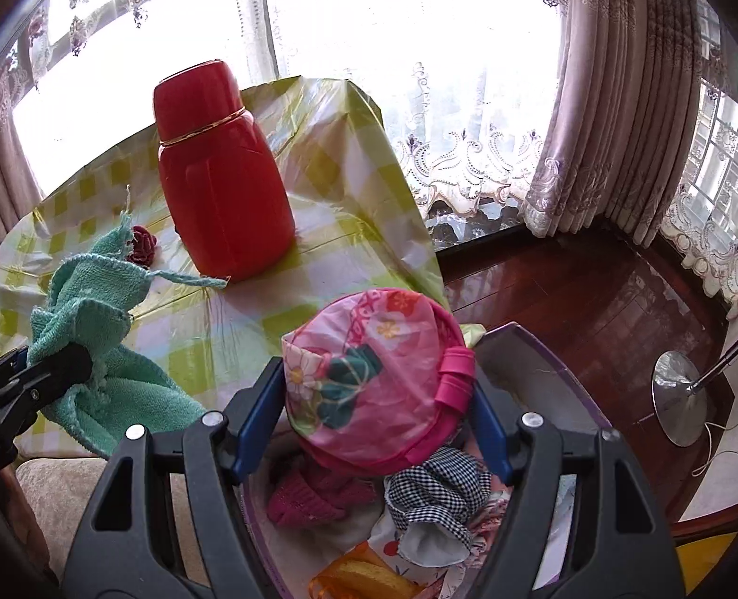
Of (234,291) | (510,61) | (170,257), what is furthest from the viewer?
(510,61)

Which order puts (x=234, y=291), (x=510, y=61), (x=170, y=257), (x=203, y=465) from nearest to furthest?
1. (x=203, y=465)
2. (x=234, y=291)
3. (x=170, y=257)
4. (x=510, y=61)

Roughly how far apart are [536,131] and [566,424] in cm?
112.1

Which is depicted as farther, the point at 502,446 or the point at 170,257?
the point at 170,257

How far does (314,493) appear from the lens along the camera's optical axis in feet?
0.72

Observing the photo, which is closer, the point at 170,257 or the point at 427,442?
the point at 427,442

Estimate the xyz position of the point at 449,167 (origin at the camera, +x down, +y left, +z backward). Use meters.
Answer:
(-0.465, -0.284, -0.929)

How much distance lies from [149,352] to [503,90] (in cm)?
111.3

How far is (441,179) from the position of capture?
3.158 ft

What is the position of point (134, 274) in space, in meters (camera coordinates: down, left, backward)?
(-0.010, 0.109, -0.102)

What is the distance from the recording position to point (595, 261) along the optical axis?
1.11m

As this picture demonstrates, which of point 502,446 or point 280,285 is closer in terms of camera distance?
point 502,446

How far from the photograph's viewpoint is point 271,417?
0.09 meters

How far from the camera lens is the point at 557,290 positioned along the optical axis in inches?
40.07

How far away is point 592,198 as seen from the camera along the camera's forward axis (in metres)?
0.95

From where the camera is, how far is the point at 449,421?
92 millimetres

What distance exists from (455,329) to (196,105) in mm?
264

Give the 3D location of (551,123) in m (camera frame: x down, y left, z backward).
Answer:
(-0.628, -0.658, -0.751)

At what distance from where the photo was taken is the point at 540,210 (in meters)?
0.99

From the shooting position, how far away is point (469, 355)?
0.324ft

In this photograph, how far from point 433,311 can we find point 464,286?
40.01 inches

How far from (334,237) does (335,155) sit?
11.0cm

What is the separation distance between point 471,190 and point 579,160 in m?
0.46
